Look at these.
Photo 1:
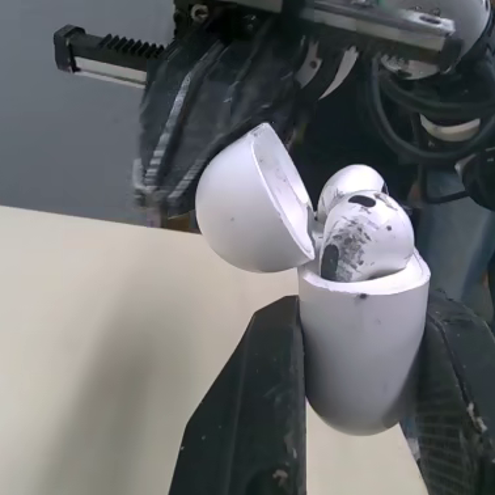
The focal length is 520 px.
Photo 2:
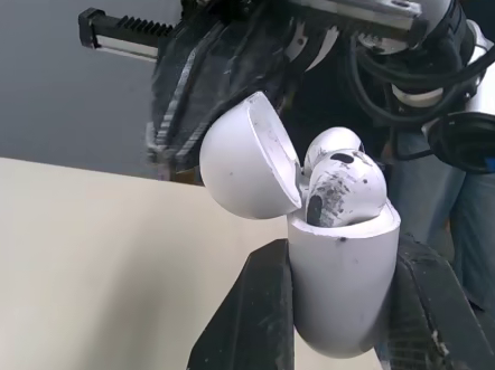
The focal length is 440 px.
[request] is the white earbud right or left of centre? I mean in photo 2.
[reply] Right
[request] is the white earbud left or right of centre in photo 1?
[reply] Right
